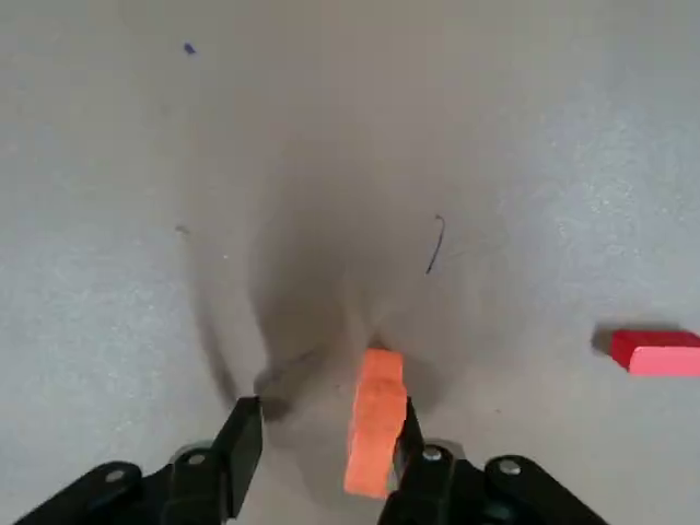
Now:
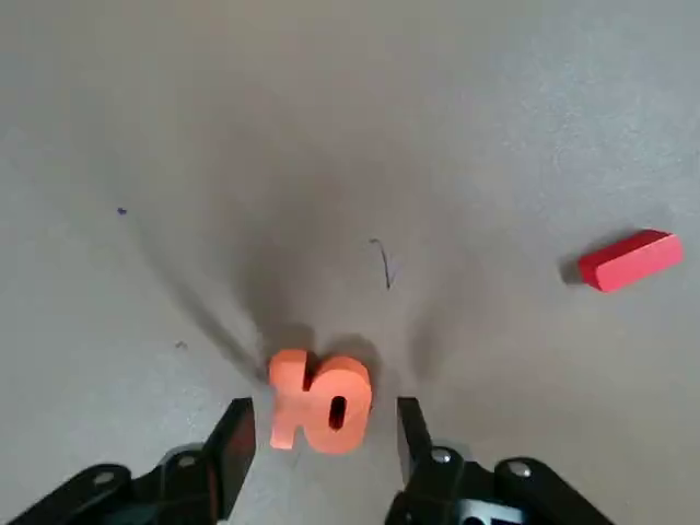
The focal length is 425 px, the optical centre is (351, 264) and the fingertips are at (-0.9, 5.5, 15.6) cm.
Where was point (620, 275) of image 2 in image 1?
[654, 363]
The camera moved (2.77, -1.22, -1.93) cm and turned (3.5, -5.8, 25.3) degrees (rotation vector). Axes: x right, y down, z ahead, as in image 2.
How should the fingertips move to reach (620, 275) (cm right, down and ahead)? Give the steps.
Same point in image 1: (654, 363)
Lens distortion: small
With the camera's turn undone = (654, 363) rotated by (-3.5, 5.8, -25.3) degrees = (747, 237)
Parallax in x = 747 - 620 = 127 px
Pixels from centre = 747 - 351 = 396 px
Depth = (focal length * move right - pixels from centre * move ahead) / parallax = (425 * 2.77 - 396 * (-1.93)) / 127 = (1177.25 - (-764.28)) / 127 = 1941.53 / 127 = 15.3 cm
Right of the camera = (x - centre x) * depth / focal length = (620 - 351) * 15.3 / 425 = 9.7 cm
Down from the camera = (y - centre y) * depth / focal length = (275 - 264) * 15.3 / 425 = 0.4 cm
Offset = (right, down, depth) - fingertips = (9.7, 0.4, 15.3) - (-0.9, 5.5, 15.6) = (10.6, -5.1, -0.3) cm
If I closed now, would that point be between the fingertips? no
